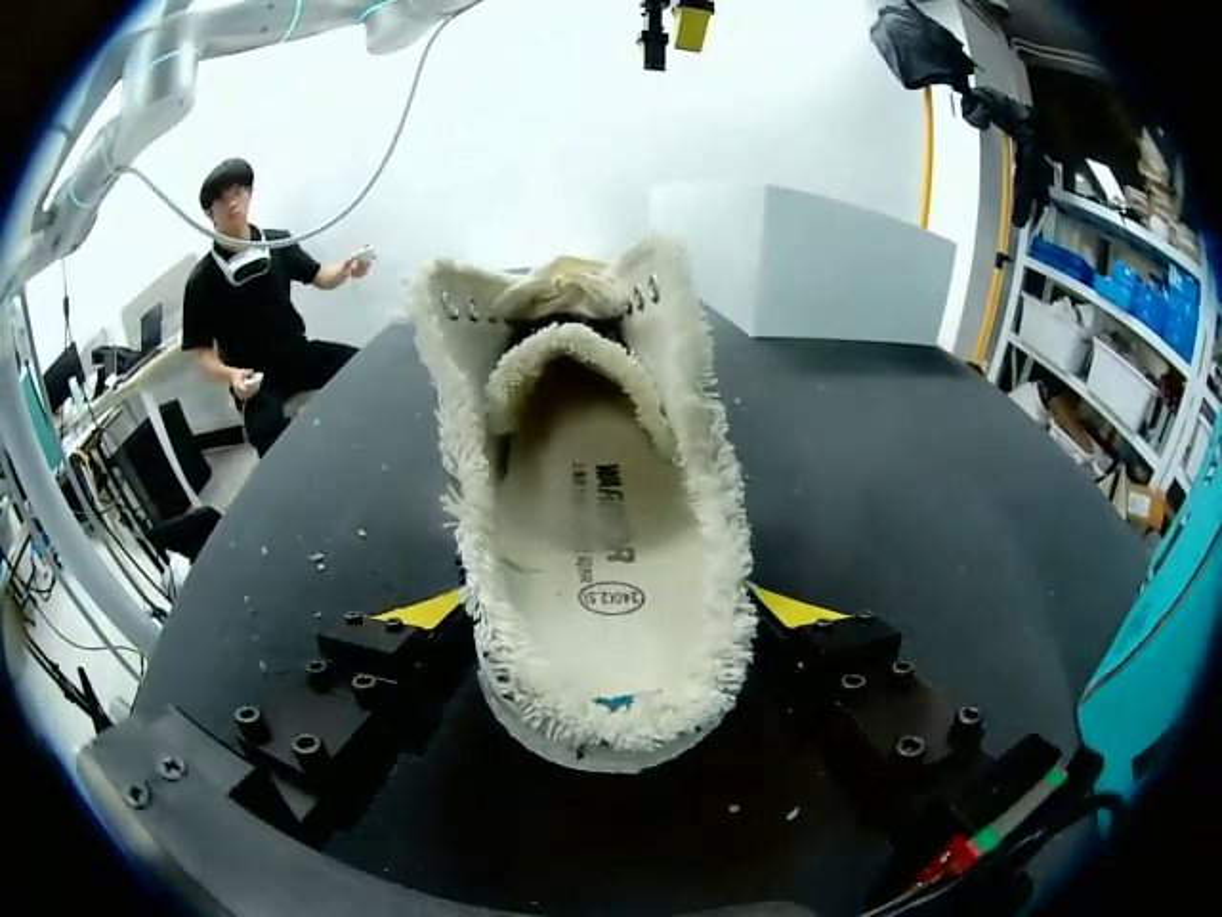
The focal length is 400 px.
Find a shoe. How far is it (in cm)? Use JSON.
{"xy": [592, 501], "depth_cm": 13.9}
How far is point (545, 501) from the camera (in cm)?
13.6
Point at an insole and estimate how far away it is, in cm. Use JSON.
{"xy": [600, 553], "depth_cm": 11.9}
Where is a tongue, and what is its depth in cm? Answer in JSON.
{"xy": [562, 342], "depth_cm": 11.7}
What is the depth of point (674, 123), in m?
1.052
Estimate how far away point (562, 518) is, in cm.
13.0
